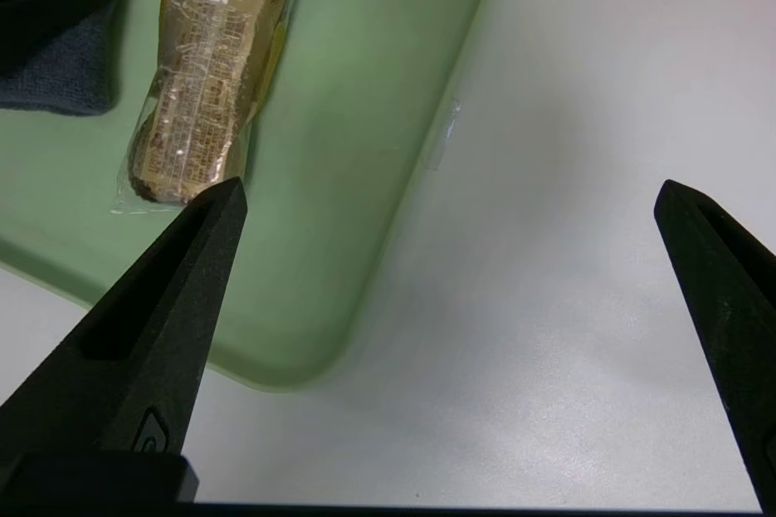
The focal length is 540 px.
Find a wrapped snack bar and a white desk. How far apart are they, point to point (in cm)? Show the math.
Wrapped snack bar: pixel (207, 76), depth ≈ 20.3 cm
White desk: pixel (654, 86), depth ≈ 21.1 cm
Offset across the image ≈ 17.2 cm
Depth offset = 21.1 - 20.3 = 0.8 cm
Straight-line distance = sqrt(offset across the image^2 + depth offset^2) = sqrt(17.2^2 + 0.8^2) = 17.2 cm
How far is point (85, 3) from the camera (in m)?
0.213
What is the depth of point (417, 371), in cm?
22.3
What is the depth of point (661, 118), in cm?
21.0
